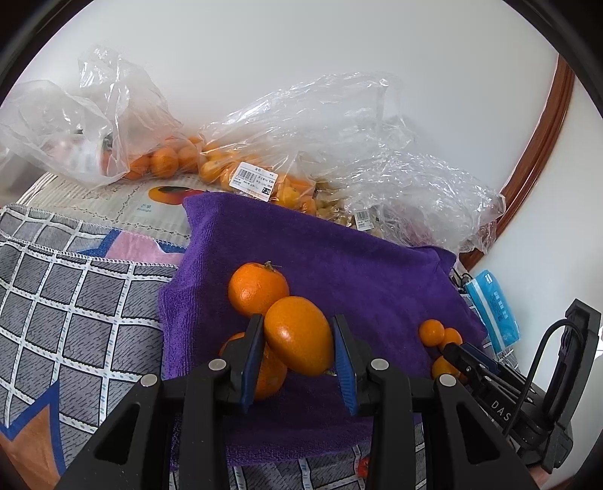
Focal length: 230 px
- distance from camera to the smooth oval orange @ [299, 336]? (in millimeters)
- 97 millimeters
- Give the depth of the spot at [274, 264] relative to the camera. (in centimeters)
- 21.4 centimeters
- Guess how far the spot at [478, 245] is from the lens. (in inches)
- 16.8 inches
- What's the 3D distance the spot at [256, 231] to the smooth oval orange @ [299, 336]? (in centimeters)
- 13.6 centimeters
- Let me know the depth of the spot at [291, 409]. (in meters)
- 0.128 meters
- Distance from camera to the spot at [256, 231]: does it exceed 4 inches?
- yes
